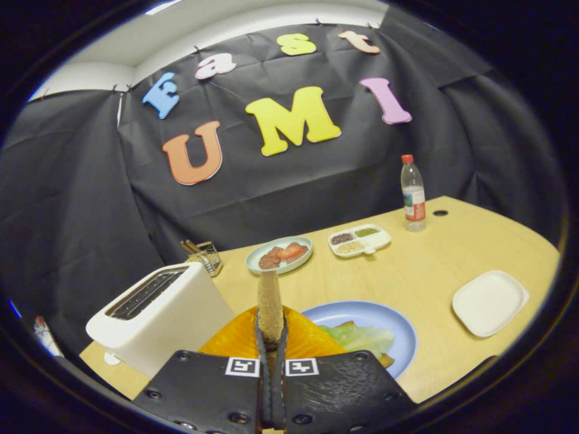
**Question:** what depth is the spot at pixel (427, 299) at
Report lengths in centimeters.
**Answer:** roughly 22.9 cm

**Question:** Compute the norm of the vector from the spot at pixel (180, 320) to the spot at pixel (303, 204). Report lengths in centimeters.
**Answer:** roughly 72.7 cm

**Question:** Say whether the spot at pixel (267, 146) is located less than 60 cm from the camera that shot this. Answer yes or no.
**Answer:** no

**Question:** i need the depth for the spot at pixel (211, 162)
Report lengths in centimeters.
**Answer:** roughly 82.0 cm

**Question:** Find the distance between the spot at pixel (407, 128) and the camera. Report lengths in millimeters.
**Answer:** roughly 694 mm

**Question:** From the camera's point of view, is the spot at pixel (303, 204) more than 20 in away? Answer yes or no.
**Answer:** yes

